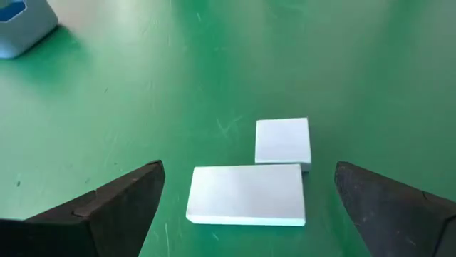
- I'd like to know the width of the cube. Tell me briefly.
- Around 2.9 centimetres, I'd say.
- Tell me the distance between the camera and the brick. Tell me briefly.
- Looks like 11.3 centimetres.
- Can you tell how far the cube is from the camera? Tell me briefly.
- I'd estimate 12.6 centimetres.
